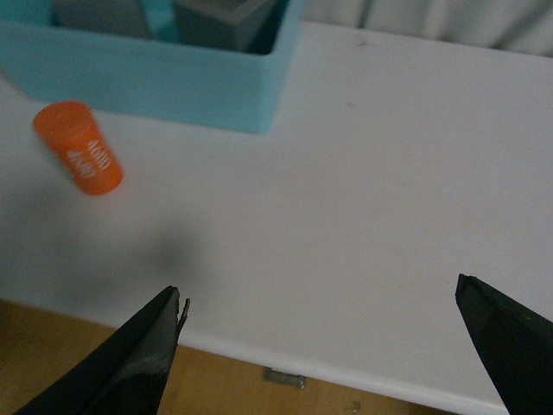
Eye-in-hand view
### Point to the cylinder.
(79,148)

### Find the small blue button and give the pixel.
Not visible

### Where along the depth axis is pixel (291,208), counting from the camera?
Around 34.0 cm

